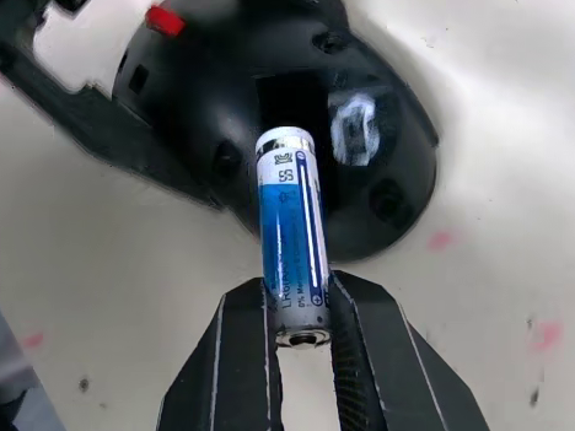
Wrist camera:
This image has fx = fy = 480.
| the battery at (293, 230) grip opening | 1.3cm |
